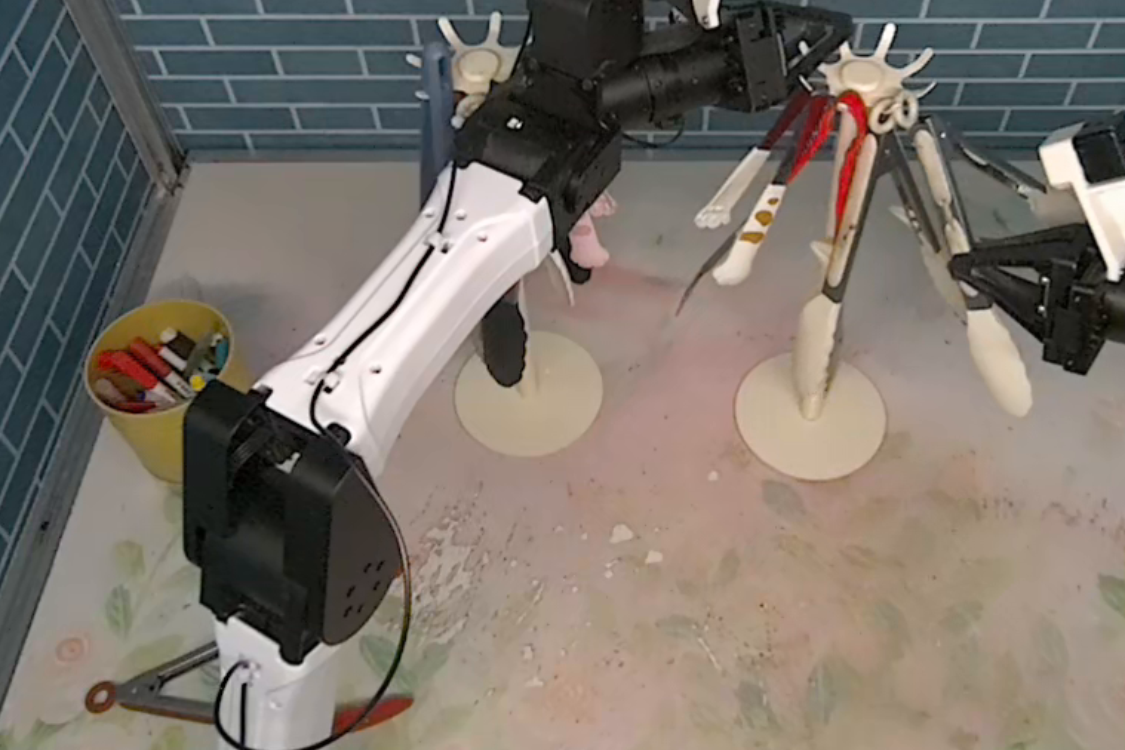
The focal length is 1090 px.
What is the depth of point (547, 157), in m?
0.615
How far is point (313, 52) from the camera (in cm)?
116.4
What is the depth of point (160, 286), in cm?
111.6
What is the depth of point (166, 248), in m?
1.149
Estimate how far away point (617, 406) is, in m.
1.020
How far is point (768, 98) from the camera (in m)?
0.697
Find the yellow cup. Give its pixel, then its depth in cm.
(147, 320), 91.0 cm
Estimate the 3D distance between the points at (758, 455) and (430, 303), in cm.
50.7
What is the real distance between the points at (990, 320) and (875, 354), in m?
0.338
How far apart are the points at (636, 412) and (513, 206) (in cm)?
46.6
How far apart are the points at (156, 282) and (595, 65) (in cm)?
70.0
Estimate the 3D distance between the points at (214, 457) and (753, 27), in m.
0.390
